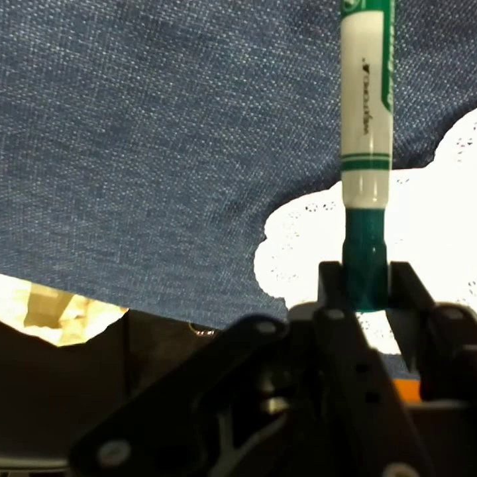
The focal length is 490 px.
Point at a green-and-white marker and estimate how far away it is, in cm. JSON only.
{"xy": [366, 99], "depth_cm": 15.4}
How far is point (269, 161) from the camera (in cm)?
39.8
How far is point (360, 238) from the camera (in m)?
0.16
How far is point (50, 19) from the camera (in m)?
0.31
